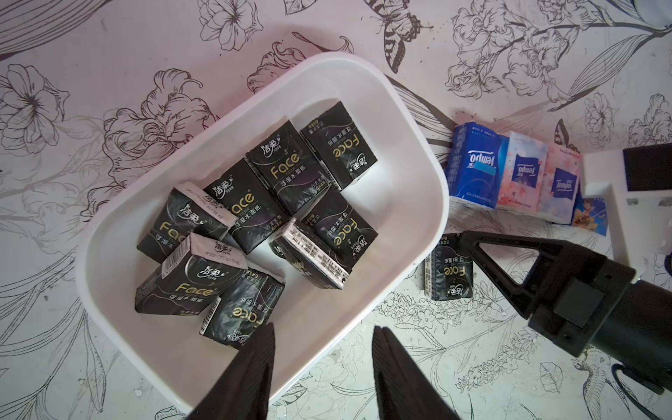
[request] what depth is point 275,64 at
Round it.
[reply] The camera is 22 cm from point 275,64.
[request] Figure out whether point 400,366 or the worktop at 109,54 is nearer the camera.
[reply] It looks like point 400,366 is nearer.
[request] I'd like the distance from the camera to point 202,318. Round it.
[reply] Point 202,318 sits about 20 cm away.
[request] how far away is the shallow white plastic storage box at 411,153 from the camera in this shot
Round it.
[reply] It's 20 cm away.
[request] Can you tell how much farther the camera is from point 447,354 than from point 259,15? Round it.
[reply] Close to 5 cm.
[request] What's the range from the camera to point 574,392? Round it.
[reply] Its depth is about 30 cm.
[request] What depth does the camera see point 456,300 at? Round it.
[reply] Its depth is about 27 cm.
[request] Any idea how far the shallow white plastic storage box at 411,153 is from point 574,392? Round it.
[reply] Looks like 38 cm.
